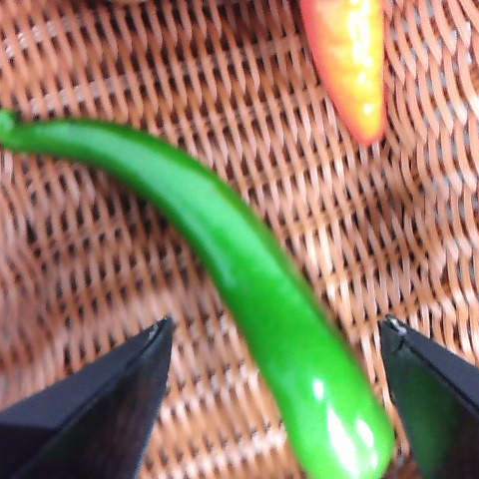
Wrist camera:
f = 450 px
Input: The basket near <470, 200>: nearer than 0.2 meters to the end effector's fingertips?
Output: yep
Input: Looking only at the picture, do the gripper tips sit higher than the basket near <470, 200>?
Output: nope
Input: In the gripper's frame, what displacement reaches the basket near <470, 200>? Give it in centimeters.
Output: 6.1 centimeters right, 3.2 centimeters up, 3.7 centimeters forward
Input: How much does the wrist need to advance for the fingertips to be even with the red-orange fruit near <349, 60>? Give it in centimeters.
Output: 5.3 centimeters
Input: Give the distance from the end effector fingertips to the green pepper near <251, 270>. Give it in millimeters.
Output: 25 millimeters
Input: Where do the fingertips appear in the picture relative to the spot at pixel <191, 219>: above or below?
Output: below
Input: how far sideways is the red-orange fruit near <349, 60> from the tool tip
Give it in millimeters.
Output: 22 millimeters right
